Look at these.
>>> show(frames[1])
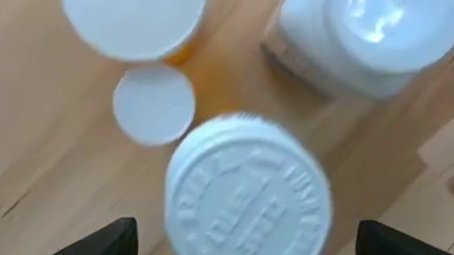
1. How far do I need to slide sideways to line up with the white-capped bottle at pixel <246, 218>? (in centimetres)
0.3 cm left to line up with the white-capped bottle at pixel <246, 218>.
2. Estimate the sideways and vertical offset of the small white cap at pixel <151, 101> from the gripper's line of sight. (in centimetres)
Move the gripper 3.3 cm left and 3.1 cm up.
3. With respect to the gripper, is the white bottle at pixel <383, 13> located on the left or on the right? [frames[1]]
Looks like right.
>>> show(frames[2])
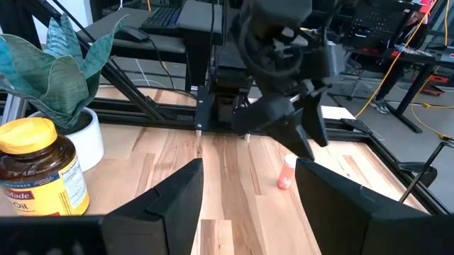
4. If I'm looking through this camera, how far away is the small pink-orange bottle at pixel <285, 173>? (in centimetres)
That's 38.9 cm.
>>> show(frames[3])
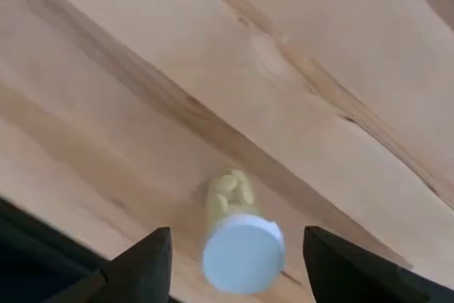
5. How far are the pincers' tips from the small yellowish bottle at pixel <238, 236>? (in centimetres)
Close to 1.0 cm.
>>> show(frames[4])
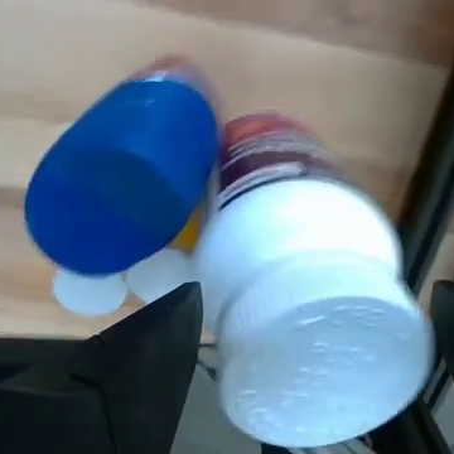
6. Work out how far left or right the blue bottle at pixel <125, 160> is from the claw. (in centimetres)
I'd say 5.2 cm left.
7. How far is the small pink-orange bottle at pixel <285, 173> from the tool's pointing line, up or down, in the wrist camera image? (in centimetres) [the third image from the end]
Should be 15.4 cm down.
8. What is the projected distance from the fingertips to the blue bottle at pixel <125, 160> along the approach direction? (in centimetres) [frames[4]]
1.1 cm from the fingertips.
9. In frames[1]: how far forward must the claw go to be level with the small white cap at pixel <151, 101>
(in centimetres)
Close to 4.0 cm.
